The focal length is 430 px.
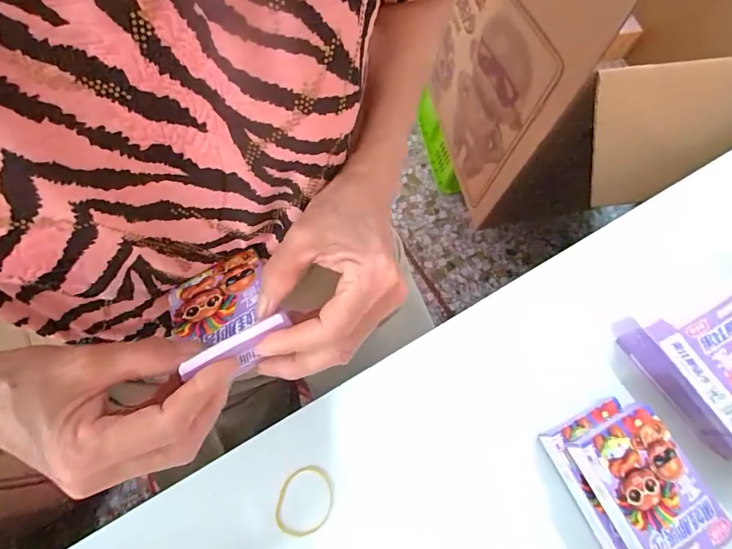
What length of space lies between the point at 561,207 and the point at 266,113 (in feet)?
3.48

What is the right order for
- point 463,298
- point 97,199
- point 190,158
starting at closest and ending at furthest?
point 97,199, point 190,158, point 463,298

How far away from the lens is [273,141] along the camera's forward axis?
217 millimetres

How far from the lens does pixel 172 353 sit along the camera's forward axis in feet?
0.74

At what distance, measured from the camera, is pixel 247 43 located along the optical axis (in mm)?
181

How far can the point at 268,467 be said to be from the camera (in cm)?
34.5

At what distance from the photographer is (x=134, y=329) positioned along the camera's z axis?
299mm

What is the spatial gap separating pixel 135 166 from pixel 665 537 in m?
0.39

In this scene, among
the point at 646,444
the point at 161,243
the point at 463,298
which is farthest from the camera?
the point at 463,298

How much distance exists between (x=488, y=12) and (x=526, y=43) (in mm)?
84

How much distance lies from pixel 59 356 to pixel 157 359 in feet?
0.15

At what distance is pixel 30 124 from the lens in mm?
162

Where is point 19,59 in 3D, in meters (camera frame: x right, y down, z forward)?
(-0.132, -0.082, 0.150)

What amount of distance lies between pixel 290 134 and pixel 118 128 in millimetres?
81

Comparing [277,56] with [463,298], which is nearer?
[277,56]

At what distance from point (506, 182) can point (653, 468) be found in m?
0.57

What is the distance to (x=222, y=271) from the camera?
0.28m

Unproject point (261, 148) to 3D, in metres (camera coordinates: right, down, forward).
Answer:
(-0.057, -0.068, 0.220)

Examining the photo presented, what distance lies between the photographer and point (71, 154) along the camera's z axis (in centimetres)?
17.9

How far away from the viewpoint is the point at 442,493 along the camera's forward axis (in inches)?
13.91

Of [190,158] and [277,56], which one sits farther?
[190,158]

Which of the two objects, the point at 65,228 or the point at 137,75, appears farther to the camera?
the point at 65,228

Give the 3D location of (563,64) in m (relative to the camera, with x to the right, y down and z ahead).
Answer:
(0.262, -0.286, 0.575)
